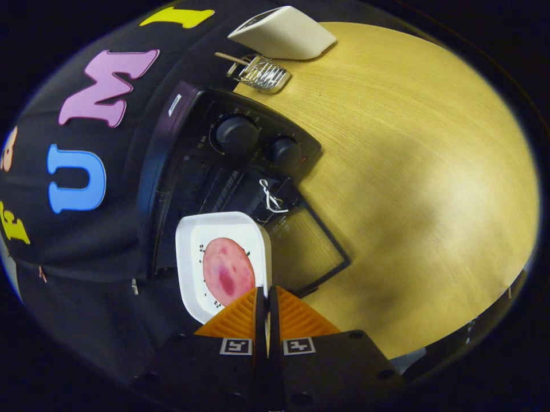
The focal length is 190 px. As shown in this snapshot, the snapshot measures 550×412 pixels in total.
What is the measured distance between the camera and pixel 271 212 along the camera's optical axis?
0.831ft

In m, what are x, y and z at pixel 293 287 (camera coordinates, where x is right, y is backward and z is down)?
(0.030, -0.274, 0.149)

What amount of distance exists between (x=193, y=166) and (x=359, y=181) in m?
0.197

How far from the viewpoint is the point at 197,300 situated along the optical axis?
0.714 ft

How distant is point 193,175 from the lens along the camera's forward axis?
176 mm

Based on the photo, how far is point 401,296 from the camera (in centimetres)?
16.6

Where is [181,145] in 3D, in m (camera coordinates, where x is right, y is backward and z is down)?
(-0.082, -0.143, -0.062)

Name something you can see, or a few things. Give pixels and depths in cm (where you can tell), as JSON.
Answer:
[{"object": "white square plate", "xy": [188, 252], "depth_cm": 23.2}, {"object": "white wedge-shaped appliance", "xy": [285, 33]}, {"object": "black toaster oven", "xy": [219, 171], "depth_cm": 19.1}, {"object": "wooden table", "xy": [413, 171], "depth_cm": 17.6}, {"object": "wooden handle", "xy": [230, 58]}]

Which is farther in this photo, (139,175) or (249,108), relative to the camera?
(139,175)

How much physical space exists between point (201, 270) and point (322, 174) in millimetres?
229

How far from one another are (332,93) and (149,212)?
1.109ft

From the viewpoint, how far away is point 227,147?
15.8 centimetres

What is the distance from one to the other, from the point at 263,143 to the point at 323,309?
0.271m

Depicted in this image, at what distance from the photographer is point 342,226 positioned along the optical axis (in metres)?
0.236

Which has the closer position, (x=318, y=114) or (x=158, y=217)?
(x=158, y=217)

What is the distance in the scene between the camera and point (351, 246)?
225 millimetres

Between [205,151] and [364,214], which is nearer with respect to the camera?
[205,151]

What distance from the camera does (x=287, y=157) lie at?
0.649 feet
